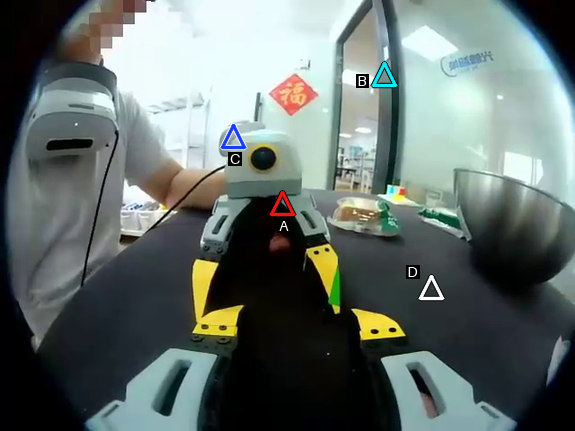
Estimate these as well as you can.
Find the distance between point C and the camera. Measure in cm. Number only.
16.2
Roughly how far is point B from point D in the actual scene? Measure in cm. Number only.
96.1
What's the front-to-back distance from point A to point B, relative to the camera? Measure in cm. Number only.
45.9
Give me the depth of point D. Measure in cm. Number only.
14.7
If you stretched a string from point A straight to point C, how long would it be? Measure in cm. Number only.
8.2
